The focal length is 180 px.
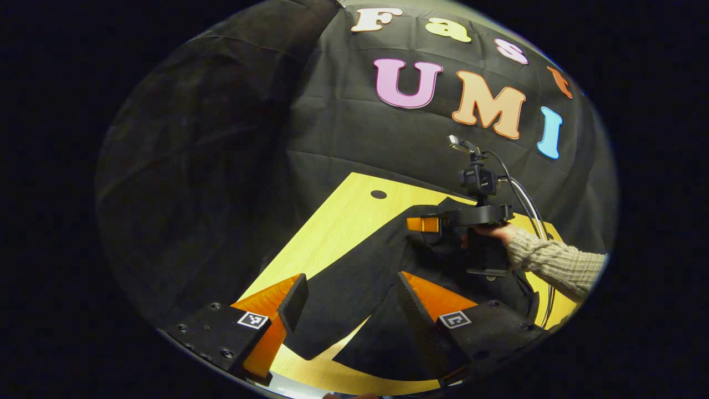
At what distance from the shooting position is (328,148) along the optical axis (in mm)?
808

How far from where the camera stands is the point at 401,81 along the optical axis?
0.584 m

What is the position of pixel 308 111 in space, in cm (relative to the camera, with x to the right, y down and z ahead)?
(-22.4, -50.2, 73.2)

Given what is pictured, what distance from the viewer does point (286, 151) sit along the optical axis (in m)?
0.823

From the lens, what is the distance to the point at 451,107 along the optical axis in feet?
1.822

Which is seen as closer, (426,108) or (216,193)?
(216,193)

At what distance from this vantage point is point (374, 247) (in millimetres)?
317

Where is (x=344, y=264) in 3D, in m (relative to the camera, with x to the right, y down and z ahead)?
(-0.016, 0.117, 0.273)

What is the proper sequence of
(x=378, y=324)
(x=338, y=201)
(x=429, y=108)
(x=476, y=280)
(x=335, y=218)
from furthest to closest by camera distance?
(x=429, y=108) > (x=338, y=201) > (x=335, y=218) > (x=476, y=280) > (x=378, y=324)

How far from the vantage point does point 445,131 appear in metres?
0.624

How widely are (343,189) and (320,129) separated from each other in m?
0.455

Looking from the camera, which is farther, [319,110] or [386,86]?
[319,110]

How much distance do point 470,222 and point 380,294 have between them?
0.171 m

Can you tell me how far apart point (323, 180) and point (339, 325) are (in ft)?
2.592

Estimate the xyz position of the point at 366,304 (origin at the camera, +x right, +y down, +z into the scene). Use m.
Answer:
(0.017, 0.166, 0.210)

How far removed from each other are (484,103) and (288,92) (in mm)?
868

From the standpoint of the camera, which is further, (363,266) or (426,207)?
(426,207)

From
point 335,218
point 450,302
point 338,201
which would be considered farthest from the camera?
point 338,201

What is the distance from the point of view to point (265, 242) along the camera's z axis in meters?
0.752

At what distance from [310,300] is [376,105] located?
2.692 feet

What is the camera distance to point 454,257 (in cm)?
28.9

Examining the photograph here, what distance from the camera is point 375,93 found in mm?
653

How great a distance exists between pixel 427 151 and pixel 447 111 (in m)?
0.232
